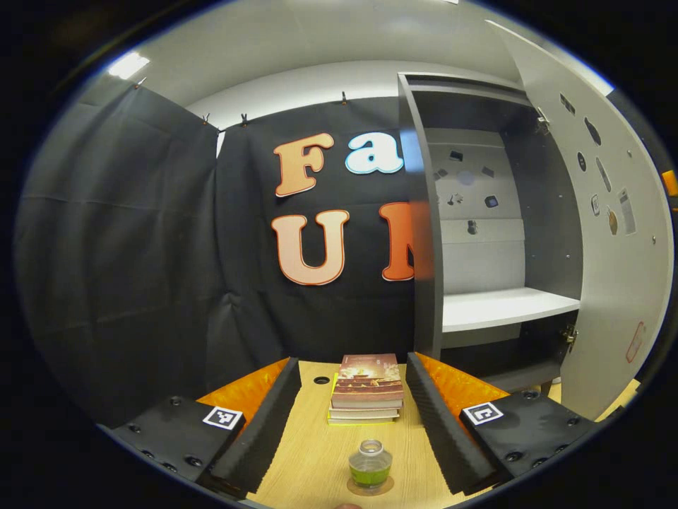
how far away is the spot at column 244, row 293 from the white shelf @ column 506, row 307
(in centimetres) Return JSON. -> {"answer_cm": 94.8}
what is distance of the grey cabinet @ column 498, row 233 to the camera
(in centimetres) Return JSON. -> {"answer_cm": 57.3}
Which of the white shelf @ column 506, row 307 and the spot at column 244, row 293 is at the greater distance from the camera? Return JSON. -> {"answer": "spot at column 244, row 293"}
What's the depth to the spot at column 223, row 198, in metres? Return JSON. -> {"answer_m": 0.937}
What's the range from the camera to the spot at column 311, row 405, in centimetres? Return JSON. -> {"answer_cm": 54.9}
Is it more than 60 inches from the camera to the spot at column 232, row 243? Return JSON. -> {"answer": false}
